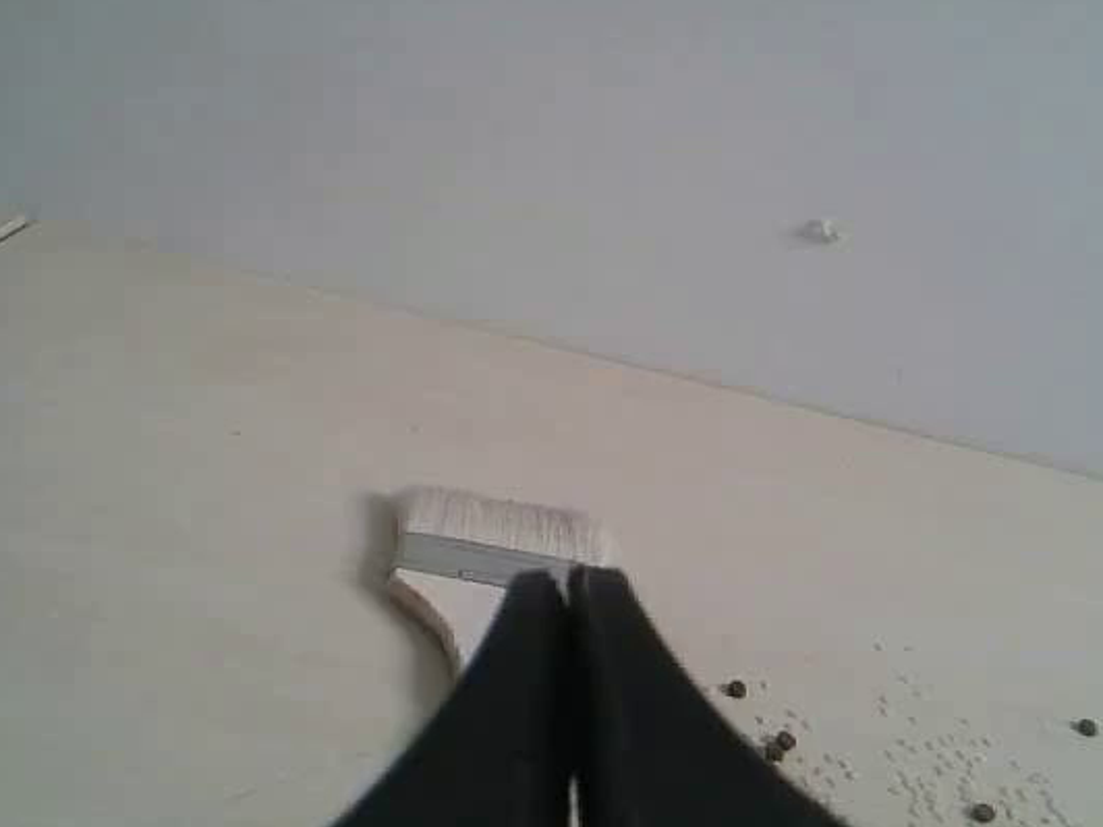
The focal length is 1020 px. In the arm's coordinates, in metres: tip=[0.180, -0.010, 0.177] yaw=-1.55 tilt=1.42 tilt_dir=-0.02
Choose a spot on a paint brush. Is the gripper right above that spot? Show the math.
Paint brush: pixel (496, 535)
Spot straight below the gripper: below the picture
Gap right in the picture ≈ 0.034 m
Gap up in the picture ≈ 0.310 m
Picture right, in the arm's axes = (cos(yaw), sin(yaw)) = (cos(-1.55), sin(-1.55)) = (0.021, -1.000)
Picture up, in the arm's axes = (-sin(yaw), cos(yaw)) = (1.000, 0.021)
Move = gap right × picture right + gap up × picture up = 0.034 × (0.021, -1.000) + 0.310 × (1.000, 0.021) = (0.311, -0.027) m
Goal = tip + move = (0.180, -0.010) + (0.311, -0.027) = (0.491, -0.037) m
Distance to move = √(0.311² + (-0.027)²) = 0.312 m
Lined up (within 0.02 m)? 0.312 ≥ 0.02, so no
